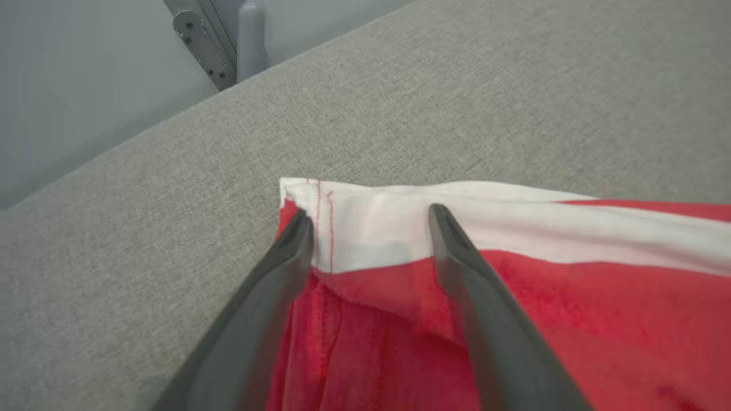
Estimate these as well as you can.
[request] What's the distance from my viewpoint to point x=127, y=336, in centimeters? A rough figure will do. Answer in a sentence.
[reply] The distance from the camera to point x=127, y=336 is 10cm.
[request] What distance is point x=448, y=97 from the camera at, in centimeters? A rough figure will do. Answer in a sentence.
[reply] Point x=448, y=97 is at a depth of 14cm.
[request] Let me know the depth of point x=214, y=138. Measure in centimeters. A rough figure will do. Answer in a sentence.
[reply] Point x=214, y=138 sits 14cm from the camera.
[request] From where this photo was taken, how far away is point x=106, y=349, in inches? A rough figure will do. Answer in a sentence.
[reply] The range from the camera to point x=106, y=349 is 4in.
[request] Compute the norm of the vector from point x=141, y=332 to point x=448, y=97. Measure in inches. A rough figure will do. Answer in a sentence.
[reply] Taking depth into account, point x=141, y=332 and point x=448, y=97 are 7in apart.
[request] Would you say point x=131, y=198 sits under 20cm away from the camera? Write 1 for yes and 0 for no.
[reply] 1
